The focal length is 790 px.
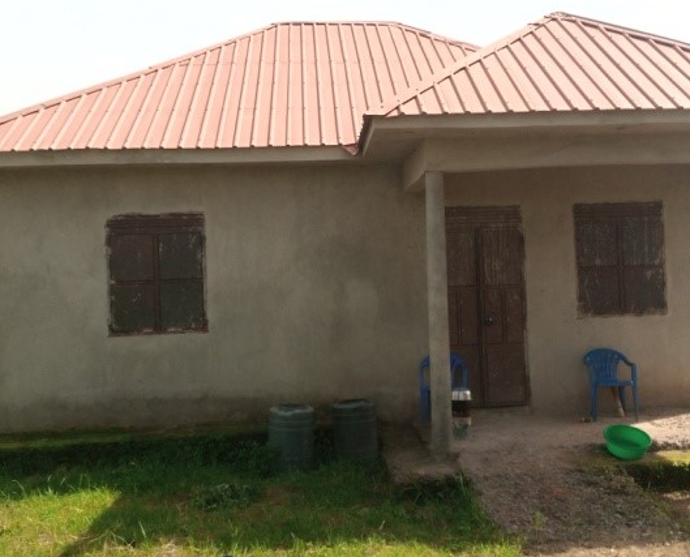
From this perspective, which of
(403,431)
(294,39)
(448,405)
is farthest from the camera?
(294,39)

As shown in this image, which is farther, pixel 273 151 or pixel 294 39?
pixel 294 39

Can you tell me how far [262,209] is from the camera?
8093 mm

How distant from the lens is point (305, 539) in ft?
18.0

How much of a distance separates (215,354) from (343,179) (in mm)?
2204

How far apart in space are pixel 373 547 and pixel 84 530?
2176 millimetres

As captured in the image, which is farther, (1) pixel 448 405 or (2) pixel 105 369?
(2) pixel 105 369

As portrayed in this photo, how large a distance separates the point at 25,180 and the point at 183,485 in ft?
11.5

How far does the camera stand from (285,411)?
24.1 ft

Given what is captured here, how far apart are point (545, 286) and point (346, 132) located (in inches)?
102

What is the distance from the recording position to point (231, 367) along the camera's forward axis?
8107mm

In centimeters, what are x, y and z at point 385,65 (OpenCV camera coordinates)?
(51, -267, 982)

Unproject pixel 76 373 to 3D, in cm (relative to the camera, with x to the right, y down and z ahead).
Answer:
(-269, 95, 808)

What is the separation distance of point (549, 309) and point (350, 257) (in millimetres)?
2140

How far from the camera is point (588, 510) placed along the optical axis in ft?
18.5

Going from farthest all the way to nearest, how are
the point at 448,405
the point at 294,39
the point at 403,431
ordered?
the point at 294,39 → the point at 403,431 → the point at 448,405

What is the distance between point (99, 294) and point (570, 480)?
487 centimetres

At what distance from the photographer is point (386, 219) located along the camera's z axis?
26.7 ft

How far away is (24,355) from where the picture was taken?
26.4 feet

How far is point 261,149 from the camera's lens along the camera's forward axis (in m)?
7.51

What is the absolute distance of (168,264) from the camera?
8.09 m

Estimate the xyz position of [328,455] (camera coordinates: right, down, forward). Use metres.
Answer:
(-0.16, 1.69, 7.62)

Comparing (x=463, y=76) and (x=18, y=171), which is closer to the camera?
(x=463, y=76)
